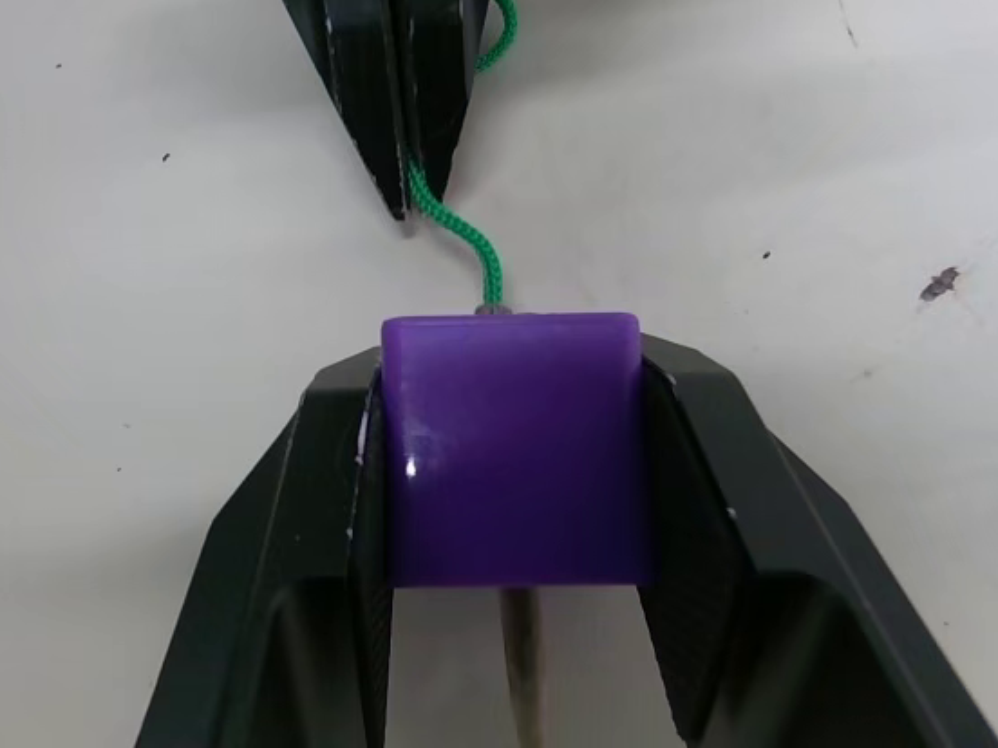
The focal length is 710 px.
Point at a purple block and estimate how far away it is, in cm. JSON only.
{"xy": [512, 447], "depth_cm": 7.7}
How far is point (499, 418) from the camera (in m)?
0.077
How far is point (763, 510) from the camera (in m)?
0.060
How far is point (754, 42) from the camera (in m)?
0.121
